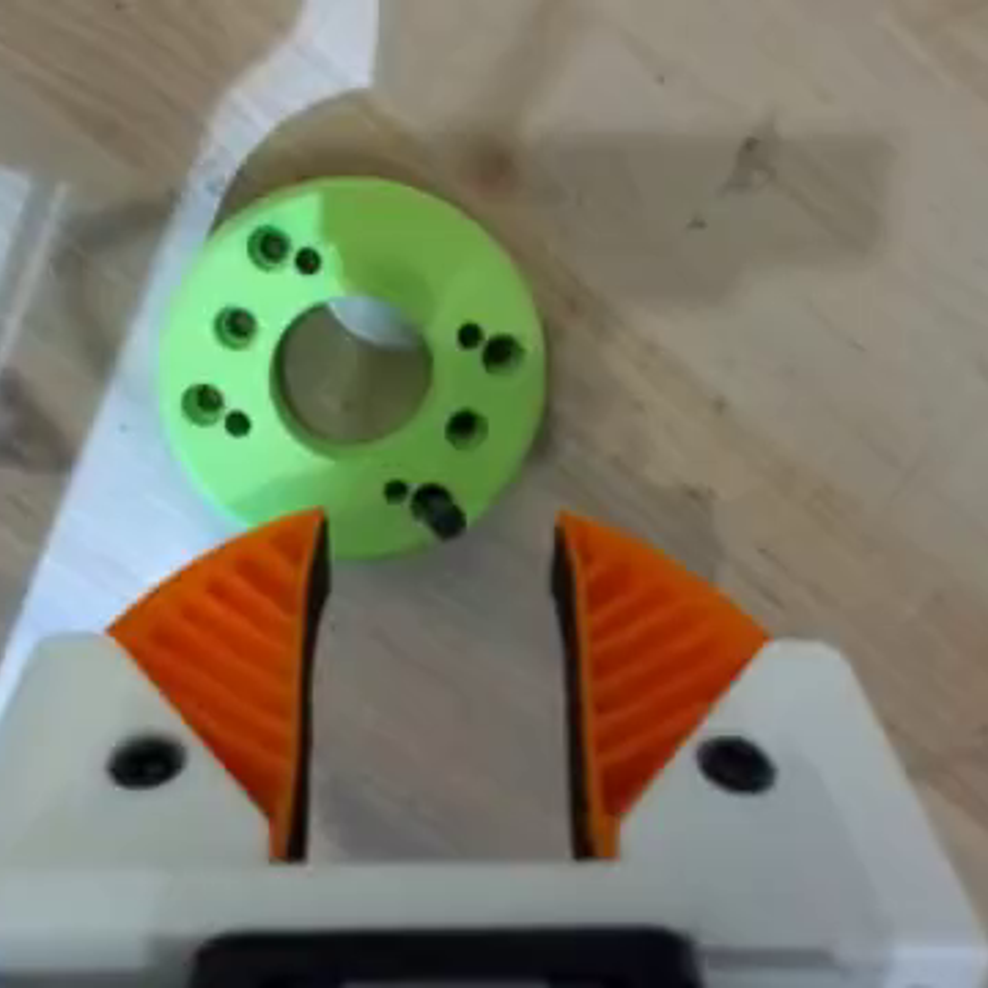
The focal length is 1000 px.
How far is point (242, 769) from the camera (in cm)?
11.8
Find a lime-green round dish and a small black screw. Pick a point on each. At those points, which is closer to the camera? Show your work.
Lime-green round dish: pixel (341, 237), depth ≈ 22.0 cm
Small black screw: pixel (739, 769), depth ≈ 11.7 cm
Comparison: 11.7 < 22.0
Answer: small black screw
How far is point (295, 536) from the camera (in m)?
0.166
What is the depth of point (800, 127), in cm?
23.9
